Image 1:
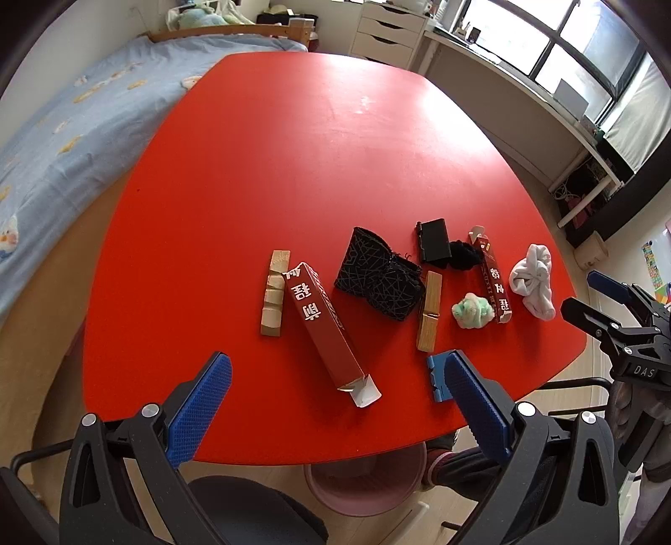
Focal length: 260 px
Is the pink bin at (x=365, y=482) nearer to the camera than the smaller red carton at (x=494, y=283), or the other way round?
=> Measured from the camera, the closer of the smaller red carton at (x=494, y=283) and the pink bin at (x=365, y=482) is the smaller red carton.
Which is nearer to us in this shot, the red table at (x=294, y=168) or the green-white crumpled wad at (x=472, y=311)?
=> Comparing how far the red table at (x=294, y=168) and the green-white crumpled wad at (x=472, y=311) are from the camera, the nearer is the green-white crumpled wad.
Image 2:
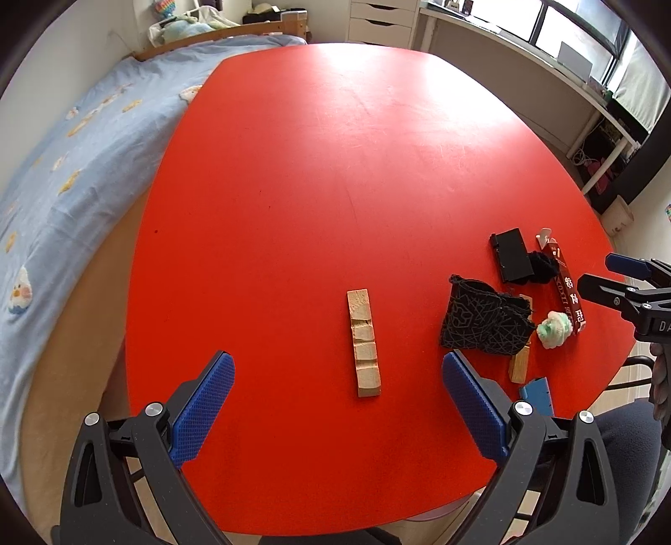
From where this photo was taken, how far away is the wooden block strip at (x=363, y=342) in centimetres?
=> The depth of the wooden block strip at (x=363, y=342) is 13.5 centimeters.
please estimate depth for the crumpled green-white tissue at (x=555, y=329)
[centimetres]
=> Relative to the camera, the crumpled green-white tissue at (x=555, y=329) sits at a depth of 12.7 centimeters.
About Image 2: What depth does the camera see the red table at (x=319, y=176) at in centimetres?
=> The range from the camera to the red table at (x=319, y=176) is 19.0 centimeters.
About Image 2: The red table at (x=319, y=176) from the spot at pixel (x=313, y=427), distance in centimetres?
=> distance from the red table at (x=319, y=176) to the spot at pixel (x=313, y=427) is roughly 17.4 centimeters
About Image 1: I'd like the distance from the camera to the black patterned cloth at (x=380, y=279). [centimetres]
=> The camera is separated from the black patterned cloth at (x=380, y=279) by 15.1 centimeters.
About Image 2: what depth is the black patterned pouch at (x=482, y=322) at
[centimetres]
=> Measured from the camera, the black patterned pouch at (x=482, y=322) is 11.6 centimeters away.
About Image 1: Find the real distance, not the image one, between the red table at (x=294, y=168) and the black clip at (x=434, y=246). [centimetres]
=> The red table at (x=294, y=168) and the black clip at (x=434, y=246) sit about 14.3 centimeters from each other.
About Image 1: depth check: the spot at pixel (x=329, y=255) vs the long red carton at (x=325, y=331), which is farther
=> Between the spot at pixel (x=329, y=255) and the long red carton at (x=325, y=331), the more distant from the lens is the spot at pixel (x=329, y=255).
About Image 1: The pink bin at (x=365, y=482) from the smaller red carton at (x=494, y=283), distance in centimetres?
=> The segment joining the pink bin at (x=365, y=482) and the smaller red carton at (x=494, y=283) has a length of 49.3 centimeters.
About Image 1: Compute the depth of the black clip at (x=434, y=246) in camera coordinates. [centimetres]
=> The black clip at (x=434, y=246) sits 19.5 centimeters from the camera.
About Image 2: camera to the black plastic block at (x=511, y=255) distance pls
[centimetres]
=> The range from the camera to the black plastic block at (x=511, y=255) is 15.8 centimeters.
